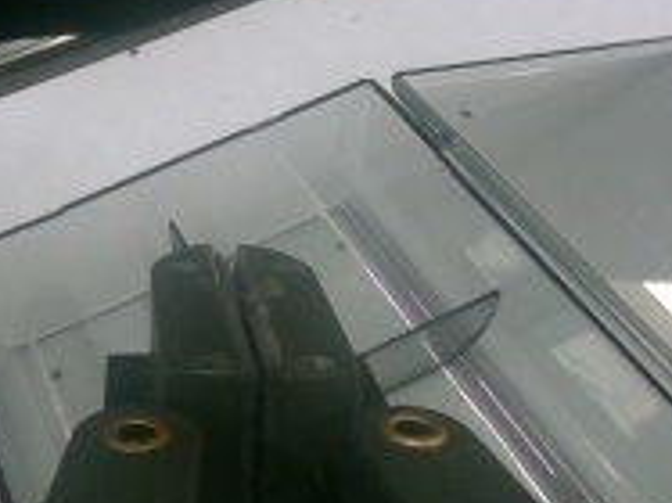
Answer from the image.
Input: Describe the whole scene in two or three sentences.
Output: A dark gripper with its two jaws close together is in front of a clear, straight-sided container. Another clear container sits next to it on the right. Both rest on a pale surface, and part of something dark shows in the top left corner.
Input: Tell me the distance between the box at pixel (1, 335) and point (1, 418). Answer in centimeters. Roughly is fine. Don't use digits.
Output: Four centimetres.
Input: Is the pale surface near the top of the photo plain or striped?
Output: Plain
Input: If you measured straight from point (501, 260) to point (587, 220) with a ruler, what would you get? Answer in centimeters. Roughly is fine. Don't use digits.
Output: Six centimetres.
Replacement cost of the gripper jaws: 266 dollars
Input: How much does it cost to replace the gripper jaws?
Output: 266 dollars
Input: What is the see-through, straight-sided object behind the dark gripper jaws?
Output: A clear container
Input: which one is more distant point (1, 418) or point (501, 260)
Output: Point (501, 260).
